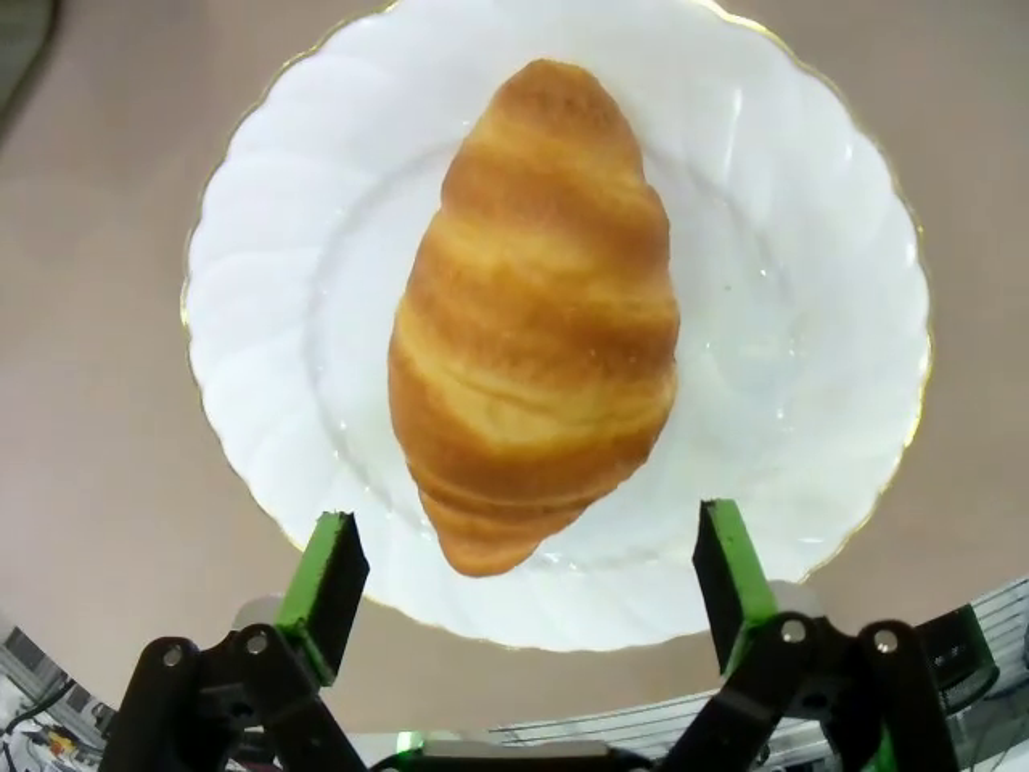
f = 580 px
Does the golden-brown bread have a width larger than 0.05m? Answer yes or no.
yes
To reach the golden-brown bread, which way would the white scalloped plate at (798,274) need to slide across the image, right or left?
left
